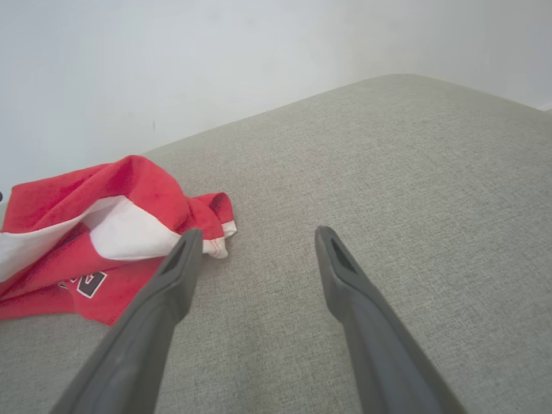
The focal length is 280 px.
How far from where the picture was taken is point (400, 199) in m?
0.218

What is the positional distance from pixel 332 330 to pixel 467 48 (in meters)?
0.777

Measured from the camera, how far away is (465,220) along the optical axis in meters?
0.193

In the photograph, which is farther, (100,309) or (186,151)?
(186,151)

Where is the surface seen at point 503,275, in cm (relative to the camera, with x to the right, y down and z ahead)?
(13.3, 4.0, 16.0)

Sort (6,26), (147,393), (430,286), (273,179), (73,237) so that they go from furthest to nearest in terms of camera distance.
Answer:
(6,26), (273,179), (73,237), (430,286), (147,393)

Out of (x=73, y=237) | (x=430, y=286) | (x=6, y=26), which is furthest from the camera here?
(x=6, y=26)

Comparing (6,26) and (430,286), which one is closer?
(430,286)

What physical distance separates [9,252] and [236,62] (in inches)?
21.30

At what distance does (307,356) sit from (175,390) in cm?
7.8

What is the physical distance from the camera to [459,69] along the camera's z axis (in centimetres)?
68.0

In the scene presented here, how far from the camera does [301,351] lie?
0.152m

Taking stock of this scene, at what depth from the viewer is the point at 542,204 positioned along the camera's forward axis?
0.189 m

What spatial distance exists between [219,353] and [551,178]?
0.265 metres

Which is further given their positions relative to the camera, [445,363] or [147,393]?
[445,363]

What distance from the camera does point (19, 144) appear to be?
0.589 metres

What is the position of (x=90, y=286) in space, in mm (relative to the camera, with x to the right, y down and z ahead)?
(-123, 53, 178)

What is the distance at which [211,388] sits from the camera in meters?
0.146

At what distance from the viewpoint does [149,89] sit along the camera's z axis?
1.933 feet

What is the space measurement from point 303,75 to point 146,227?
55.9 cm

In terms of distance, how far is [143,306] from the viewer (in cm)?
7.2

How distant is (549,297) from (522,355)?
4.0cm

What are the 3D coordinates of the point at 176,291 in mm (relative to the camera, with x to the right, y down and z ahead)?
(-30, 25, 82)
